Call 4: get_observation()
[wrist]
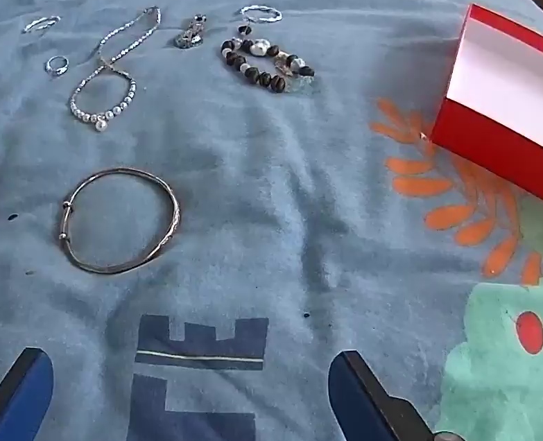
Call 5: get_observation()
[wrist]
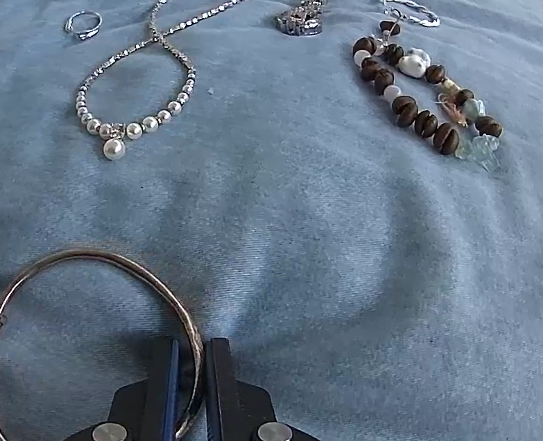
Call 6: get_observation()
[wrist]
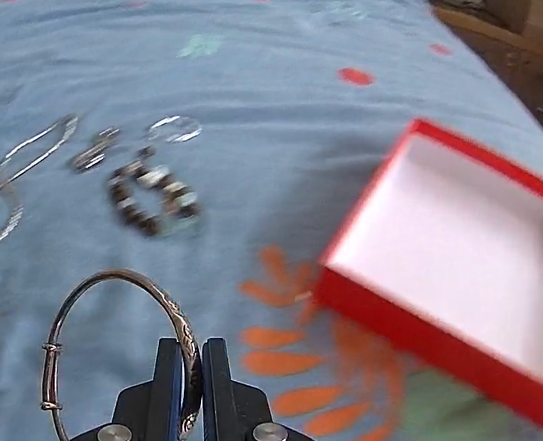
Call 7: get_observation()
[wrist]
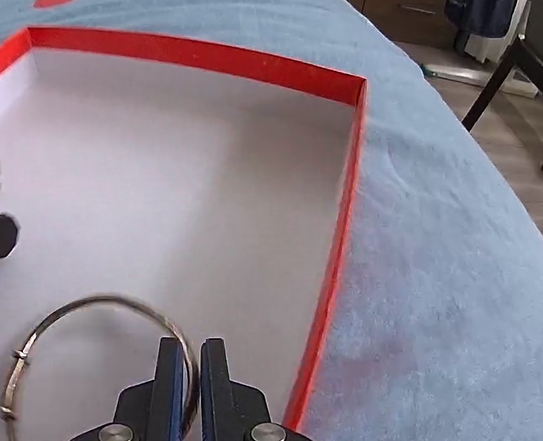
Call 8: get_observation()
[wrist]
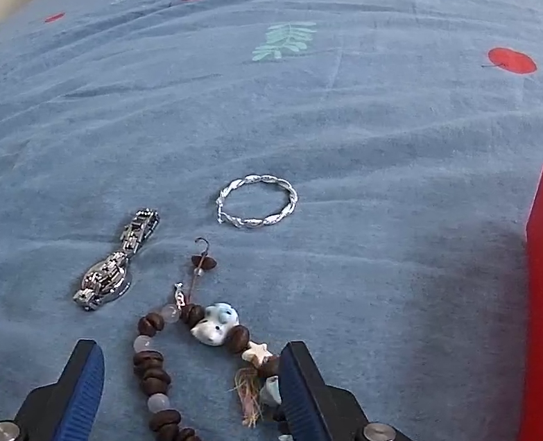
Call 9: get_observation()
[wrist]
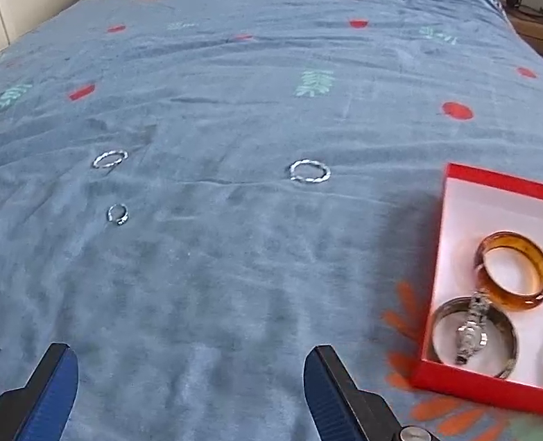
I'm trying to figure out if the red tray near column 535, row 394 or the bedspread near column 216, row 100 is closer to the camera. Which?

The red tray.

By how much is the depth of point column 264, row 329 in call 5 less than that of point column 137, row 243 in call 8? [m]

0.085 m.

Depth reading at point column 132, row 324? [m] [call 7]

Around 0.144 m.

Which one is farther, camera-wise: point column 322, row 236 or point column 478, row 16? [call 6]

Point column 478, row 16.

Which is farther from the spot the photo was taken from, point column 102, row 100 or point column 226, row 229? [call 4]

Point column 102, row 100.

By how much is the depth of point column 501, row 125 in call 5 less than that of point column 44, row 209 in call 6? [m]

0.101 m.

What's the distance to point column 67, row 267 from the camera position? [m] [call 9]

Around 0.337 m.

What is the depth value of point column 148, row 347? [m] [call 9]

Around 0.281 m.

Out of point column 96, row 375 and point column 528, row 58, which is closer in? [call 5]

Point column 96, row 375.

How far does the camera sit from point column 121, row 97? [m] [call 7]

Around 0.225 m.

